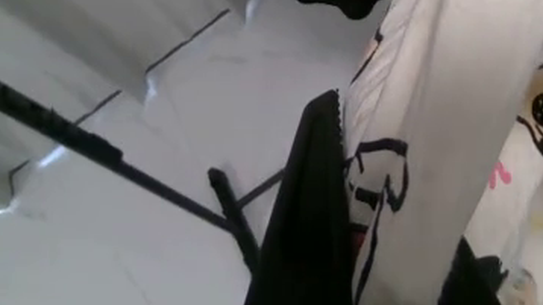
Which is nearest the camera out of the surface at column 235, row 131 and the surface at column 17, row 161?
a) the surface at column 17, row 161
b) the surface at column 235, row 131
b) the surface at column 235, row 131
In this image, which is closer: the surface at column 143, row 56 or the surface at column 144, row 255?
a) the surface at column 143, row 56
b) the surface at column 144, row 255
b) the surface at column 144, row 255
What's the distance between the surface at column 244, row 266 and the surface at column 144, row 255?
a) 0.53 m
b) 0.30 m
b) 0.30 m
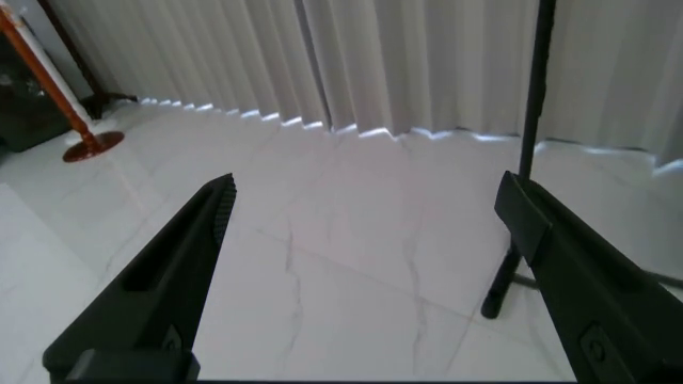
Which is nearest the camera out of the surface at column 241, row 50 and the surface at column 89, row 29?
a) the surface at column 89, row 29
b) the surface at column 241, row 50
b) the surface at column 241, row 50
In this image, which is closer: the surface at column 267, row 38 or the surface at column 368, row 330?
a) the surface at column 368, row 330
b) the surface at column 267, row 38
a) the surface at column 368, row 330
What's the distance between the surface at column 267, row 38 and the surface at column 486, row 195?
a) 0.64 m
b) 1.27 m
c) 0.32 m
b) 1.27 m
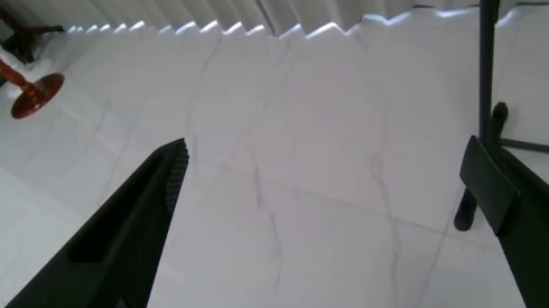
Which is nearest the camera out of the surface at column 422, row 3 and the surface at column 248, row 260?
a) the surface at column 422, row 3
b) the surface at column 248, row 260
b) the surface at column 248, row 260
In this image, which is closer: the surface at column 234, row 20 or the surface at column 406, row 84?
a) the surface at column 234, row 20
b) the surface at column 406, row 84
b) the surface at column 406, row 84
What's the distance between the surface at column 169, row 302 and the surface at column 248, row 260?
a) 0.28 m
b) 0.14 m
c) 0.56 m
d) 1.11 m
a) 0.28 m
